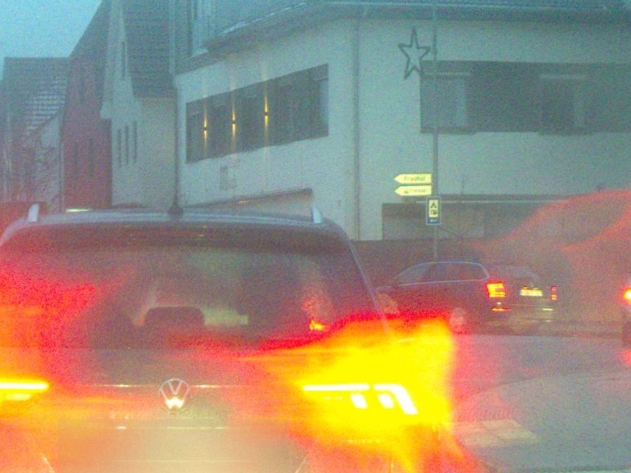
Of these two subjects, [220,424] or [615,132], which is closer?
[220,424]

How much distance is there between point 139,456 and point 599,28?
2155 inches

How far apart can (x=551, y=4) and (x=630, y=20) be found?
228 centimetres

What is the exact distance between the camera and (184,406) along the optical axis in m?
7.73

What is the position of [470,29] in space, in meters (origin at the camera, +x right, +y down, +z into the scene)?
(3.69, -4.92, 60.47)

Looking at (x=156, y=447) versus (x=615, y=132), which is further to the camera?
(x=615, y=132)

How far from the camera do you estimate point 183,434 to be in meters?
7.74

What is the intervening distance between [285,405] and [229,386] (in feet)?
0.60

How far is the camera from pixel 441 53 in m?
60.2

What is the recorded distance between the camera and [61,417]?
7708 millimetres

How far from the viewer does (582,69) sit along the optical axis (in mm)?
61371

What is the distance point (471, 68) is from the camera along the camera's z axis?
60596 mm

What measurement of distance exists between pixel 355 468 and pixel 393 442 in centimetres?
15

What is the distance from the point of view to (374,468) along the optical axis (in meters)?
7.77

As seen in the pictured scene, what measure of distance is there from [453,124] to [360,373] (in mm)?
52832

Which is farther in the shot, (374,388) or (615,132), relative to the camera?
(615,132)

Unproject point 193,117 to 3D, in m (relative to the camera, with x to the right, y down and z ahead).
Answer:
(-3.83, -3.70, 78.54)

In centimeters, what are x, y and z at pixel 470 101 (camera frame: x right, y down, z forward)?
(373, -323, 6066)

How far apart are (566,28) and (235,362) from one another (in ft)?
177

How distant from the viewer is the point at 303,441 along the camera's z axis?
7.73m

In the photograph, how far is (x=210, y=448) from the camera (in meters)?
7.74
